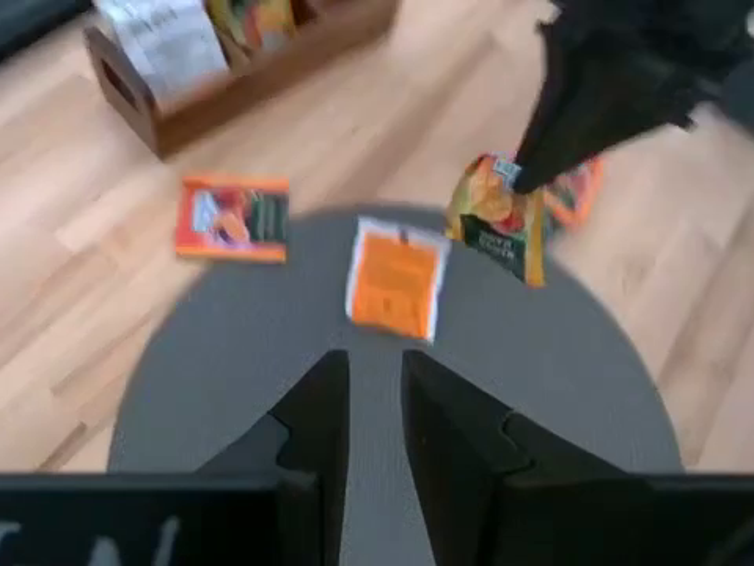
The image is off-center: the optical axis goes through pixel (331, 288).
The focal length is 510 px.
[request] Find the displacement vector from the gripper fingertips to the packet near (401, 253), in cm, with components along the camera axes, x right, y down, z forward.
[reply] (4.1, -4.3, 25.9)
